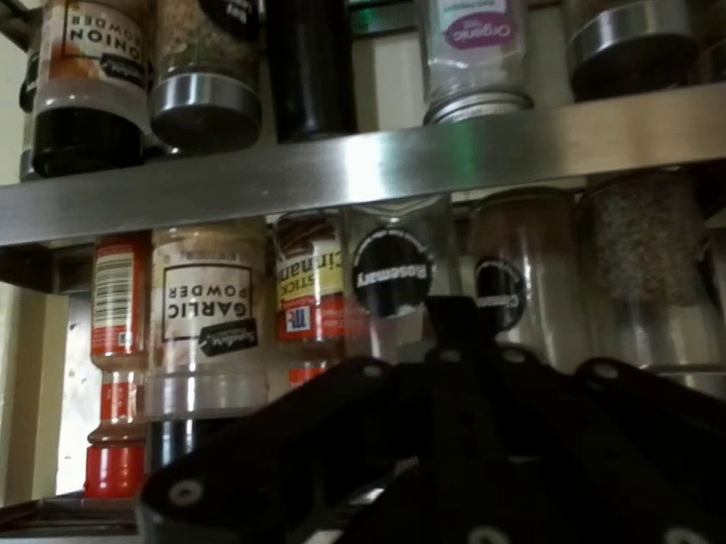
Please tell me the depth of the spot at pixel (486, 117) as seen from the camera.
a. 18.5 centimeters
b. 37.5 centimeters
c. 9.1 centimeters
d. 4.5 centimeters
a

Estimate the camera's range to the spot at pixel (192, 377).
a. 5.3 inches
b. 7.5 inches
b

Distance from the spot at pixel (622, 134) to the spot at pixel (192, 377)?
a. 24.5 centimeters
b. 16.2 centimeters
b

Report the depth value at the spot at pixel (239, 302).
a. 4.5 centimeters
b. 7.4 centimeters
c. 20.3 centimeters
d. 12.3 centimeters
c

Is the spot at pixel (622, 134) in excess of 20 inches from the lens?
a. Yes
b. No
b

